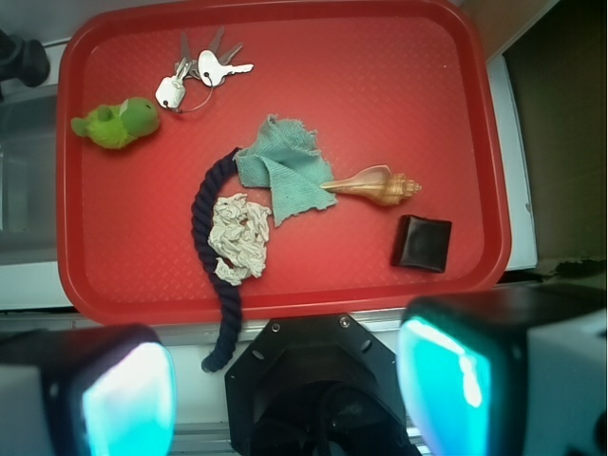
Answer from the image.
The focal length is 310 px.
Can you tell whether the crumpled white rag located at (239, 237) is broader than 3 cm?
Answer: yes
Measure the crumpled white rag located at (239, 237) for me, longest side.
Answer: about 7.9 cm
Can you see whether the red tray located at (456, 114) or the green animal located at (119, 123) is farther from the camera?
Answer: the red tray
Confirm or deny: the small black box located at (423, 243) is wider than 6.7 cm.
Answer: no
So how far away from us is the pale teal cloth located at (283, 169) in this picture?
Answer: about 25.9 cm
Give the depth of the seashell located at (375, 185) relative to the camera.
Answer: about 26.8 cm
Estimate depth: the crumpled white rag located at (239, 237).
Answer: about 26.6 cm
